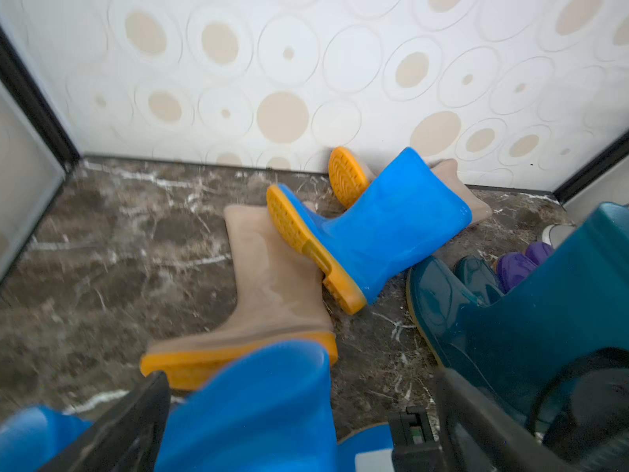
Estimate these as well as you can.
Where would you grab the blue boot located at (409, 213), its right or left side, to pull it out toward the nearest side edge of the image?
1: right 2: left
1
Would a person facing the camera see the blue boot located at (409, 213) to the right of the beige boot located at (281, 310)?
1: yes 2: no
2
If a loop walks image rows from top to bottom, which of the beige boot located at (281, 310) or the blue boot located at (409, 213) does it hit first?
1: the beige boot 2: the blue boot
2
